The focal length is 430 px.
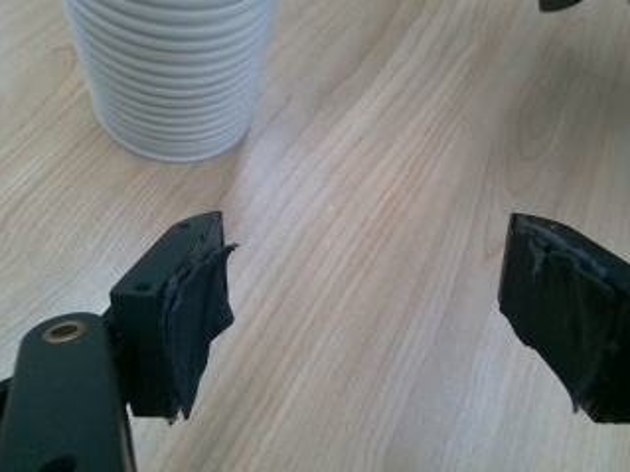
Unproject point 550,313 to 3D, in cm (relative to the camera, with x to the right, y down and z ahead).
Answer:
(4.8, 1.6, 8.7)

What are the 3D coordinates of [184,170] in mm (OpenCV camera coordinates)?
(-57, -29, 188)

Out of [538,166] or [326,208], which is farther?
[538,166]

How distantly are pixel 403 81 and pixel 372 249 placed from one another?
0.365ft

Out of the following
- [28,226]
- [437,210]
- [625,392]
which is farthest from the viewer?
[437,210]

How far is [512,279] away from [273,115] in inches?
5.82

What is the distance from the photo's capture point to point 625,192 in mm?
257

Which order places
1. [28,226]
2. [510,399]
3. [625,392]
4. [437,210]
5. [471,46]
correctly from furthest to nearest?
[471,46] → [437,210] → [510,399] → [28,226] → [625,392]

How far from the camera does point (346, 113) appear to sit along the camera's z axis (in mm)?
224

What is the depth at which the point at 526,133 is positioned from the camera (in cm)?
25.5

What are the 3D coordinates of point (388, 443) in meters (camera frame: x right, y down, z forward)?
(0.028, 0.079, 0.162)

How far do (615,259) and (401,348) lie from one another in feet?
0.366

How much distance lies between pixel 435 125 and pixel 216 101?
130 millimetres

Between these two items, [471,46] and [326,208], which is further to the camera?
[471,46]

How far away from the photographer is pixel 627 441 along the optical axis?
18.8 centimetres

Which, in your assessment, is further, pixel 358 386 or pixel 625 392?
pixel 358 386

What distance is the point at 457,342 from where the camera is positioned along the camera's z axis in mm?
186

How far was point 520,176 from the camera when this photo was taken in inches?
9.40

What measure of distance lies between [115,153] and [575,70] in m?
0.304

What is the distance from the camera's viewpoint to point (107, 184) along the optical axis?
0.577ft

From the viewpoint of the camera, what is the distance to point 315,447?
0.155 m

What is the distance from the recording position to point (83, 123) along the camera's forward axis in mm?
185

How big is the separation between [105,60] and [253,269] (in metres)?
0.092
